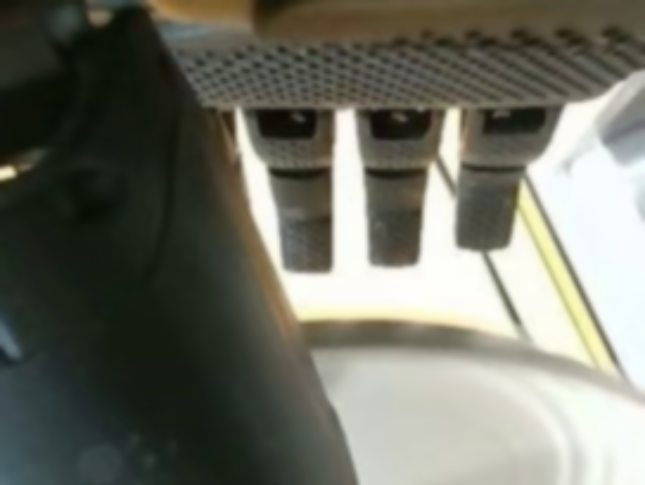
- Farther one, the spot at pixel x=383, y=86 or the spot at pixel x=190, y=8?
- The spot at pixel x=383, y=86.
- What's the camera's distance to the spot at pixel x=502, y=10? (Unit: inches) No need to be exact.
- 2 inches.
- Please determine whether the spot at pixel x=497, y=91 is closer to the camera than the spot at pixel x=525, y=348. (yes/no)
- Yes.
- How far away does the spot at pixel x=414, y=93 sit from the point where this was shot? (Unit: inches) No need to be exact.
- 4 inches.
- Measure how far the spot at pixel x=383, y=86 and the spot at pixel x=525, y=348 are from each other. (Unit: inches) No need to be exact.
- 3 inches.
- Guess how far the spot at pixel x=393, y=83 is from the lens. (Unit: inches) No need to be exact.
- 4 inches.
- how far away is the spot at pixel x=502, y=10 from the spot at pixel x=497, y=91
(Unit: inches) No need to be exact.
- 1 inch.
